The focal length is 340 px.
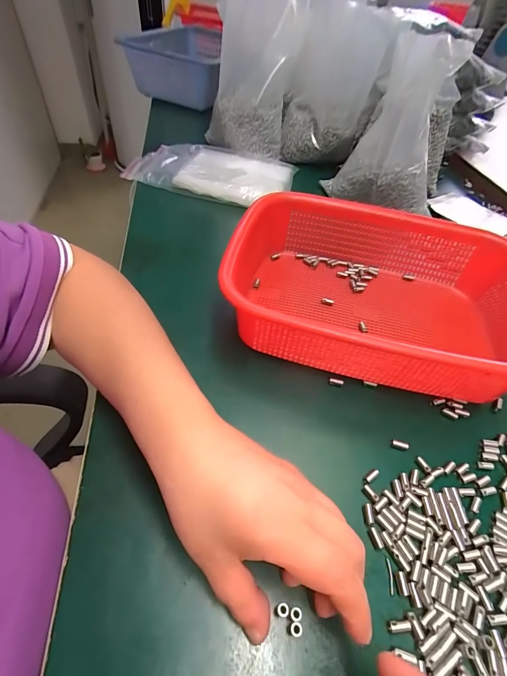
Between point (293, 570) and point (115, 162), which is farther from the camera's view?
point (115, 162)

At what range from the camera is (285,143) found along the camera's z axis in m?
0.592

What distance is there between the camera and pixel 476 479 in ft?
0.850

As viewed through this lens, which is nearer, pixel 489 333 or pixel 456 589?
pixel 456 589

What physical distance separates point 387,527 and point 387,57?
602 millimetres

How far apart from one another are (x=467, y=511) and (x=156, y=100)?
981mm

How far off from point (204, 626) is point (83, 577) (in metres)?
0.076

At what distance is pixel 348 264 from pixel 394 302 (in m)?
0.071

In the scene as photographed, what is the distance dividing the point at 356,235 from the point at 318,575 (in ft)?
1.121

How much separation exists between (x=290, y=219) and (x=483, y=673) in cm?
39.1

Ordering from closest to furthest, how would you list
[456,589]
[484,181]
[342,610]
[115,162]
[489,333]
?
1. [342,610]
2. [456,589]
3. [489,333]
4. [484,181]
5. [115,162]

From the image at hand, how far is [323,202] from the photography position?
1.252ft

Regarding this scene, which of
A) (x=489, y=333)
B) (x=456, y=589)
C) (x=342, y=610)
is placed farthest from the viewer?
(x=489, y=333)

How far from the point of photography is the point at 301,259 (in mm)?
418

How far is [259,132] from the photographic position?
54.6cm

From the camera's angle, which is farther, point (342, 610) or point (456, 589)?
point (456, 589)

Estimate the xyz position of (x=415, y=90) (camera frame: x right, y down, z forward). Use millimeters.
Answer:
(186, -285, 391)

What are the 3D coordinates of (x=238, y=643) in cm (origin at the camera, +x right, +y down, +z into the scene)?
(-0.8, 16.9, 18.9)

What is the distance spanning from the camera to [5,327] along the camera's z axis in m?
0.235

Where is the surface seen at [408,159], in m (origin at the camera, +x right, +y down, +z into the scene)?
(0.206, -0.237, 0.452)

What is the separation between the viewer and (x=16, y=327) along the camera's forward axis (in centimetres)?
23.9

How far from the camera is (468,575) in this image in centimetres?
21.7

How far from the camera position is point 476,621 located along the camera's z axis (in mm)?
201
